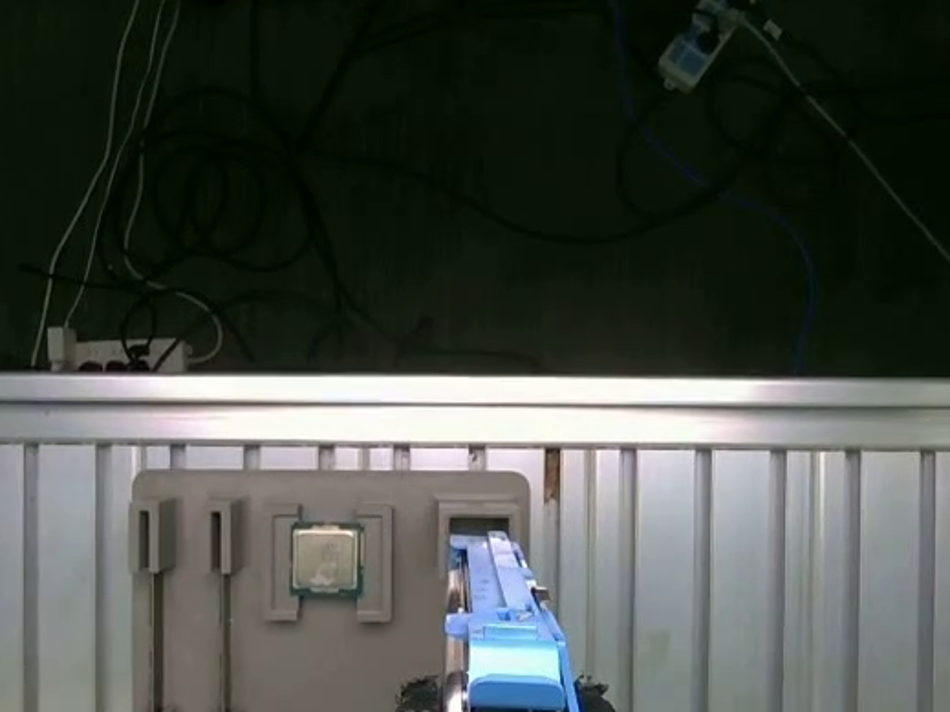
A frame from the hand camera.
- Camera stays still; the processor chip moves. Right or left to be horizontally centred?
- right
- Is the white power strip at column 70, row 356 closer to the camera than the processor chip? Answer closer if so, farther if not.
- farther
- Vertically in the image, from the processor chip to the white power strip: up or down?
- up
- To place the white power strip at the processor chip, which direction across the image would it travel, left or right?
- right
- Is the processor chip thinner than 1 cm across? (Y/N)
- N
